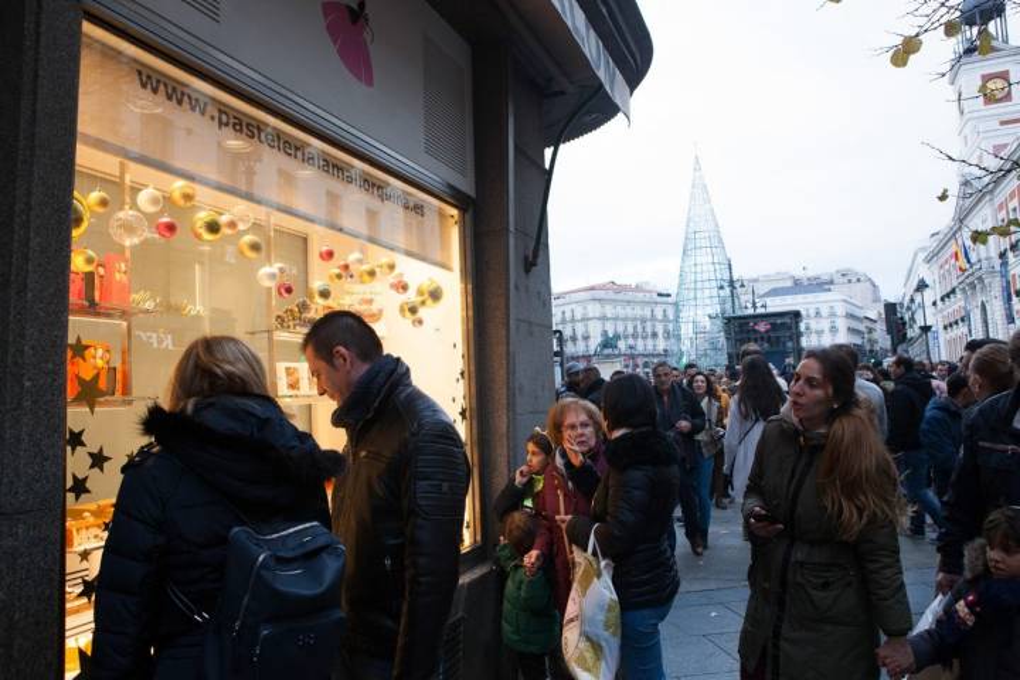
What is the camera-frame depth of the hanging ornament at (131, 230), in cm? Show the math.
Edges: (109, 228), (148, 228)
Real size parallel to the image plane: about 18.0 cm
Apparent size = 148 - 109 = 39 px
Focal length: about 730 px
Distance = focal length * real size / apparent size = 730 * 18.0 / 39 = 336.9 cm
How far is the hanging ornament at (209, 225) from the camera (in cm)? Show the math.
Edges: (192, 225), (223, 225)
Real size parallel to the image plane: about 16.0 cm
Apparent size = 223 - 192 = 31 px
Distance = focal length * real size / apparent size = 730 * 16.0 / 31 = 376.8 cm
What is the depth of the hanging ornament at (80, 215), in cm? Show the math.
Edges: (77, 192), (76, 238)
Real size parallel to the image plane: about 18.1 cm
Apparent size = sqrt((77 - 76)^2 + (238 - 192)^2) = 46 px
Distance = focal length * real size / apparent size = 730 * 18.1 / 46 = 287.2 cm
